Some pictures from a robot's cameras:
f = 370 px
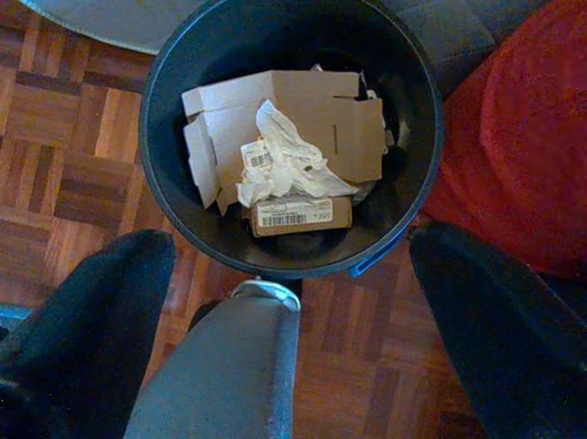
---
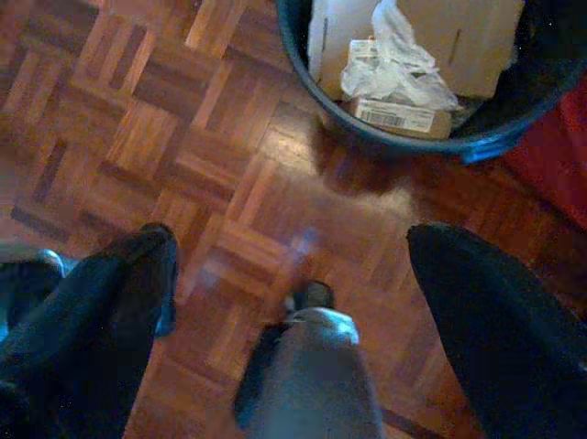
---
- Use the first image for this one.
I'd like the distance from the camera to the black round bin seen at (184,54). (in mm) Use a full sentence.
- From the lens, the black round bin seen at (184,54) is about 384 millimeters away.
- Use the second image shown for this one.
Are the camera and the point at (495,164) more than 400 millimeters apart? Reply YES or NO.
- YES
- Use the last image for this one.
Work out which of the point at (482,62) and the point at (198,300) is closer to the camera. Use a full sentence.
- In the comparison between the point at (482,62) and the point at (198,300), the closer to the camera is the point at (482,62).
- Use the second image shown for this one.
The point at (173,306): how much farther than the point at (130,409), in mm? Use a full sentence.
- Behind the point at (130,409), at a greater camera distance, sits the point at (173,306), by 559 millimeters.
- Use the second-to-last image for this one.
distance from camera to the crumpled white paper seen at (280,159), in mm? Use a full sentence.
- The crumpled white paper seen at (280,159) has a depth from the camera of 425 millimeters.
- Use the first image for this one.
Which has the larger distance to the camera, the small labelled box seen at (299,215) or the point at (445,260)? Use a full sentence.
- Ranking the small labelled box seen at (299,215) and the point at (445,260) by depth, the farther comes out as the small labelled box seen at (299,215).
